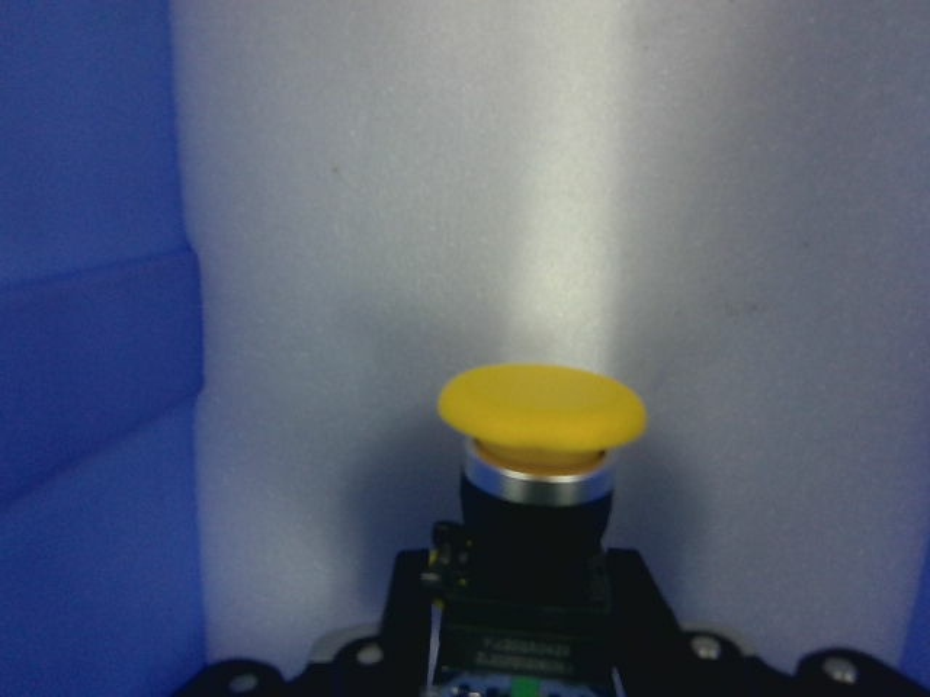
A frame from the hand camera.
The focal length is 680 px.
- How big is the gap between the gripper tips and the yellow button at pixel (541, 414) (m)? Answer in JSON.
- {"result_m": 0.046}
